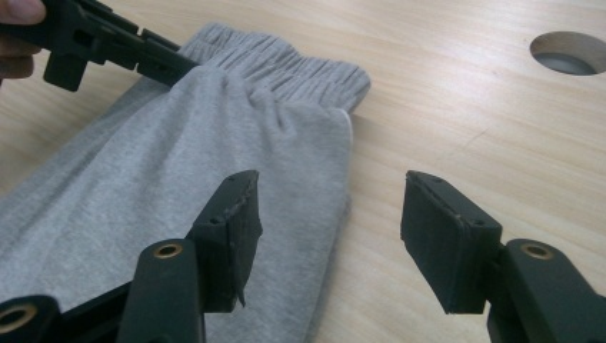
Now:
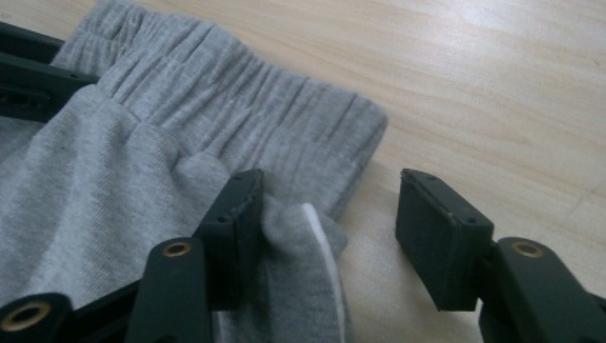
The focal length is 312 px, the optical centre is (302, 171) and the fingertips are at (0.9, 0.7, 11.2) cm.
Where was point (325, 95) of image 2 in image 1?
[341, 64]
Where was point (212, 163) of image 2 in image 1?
[267, 93]
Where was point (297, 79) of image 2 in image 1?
[323, 59]
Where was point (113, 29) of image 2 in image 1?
[214, 38]
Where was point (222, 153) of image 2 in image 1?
[273, 90]
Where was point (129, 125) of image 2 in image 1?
[228, 78]
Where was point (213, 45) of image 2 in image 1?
[277, 45]
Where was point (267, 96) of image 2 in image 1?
[304, 68]
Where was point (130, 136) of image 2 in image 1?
[228, 83]
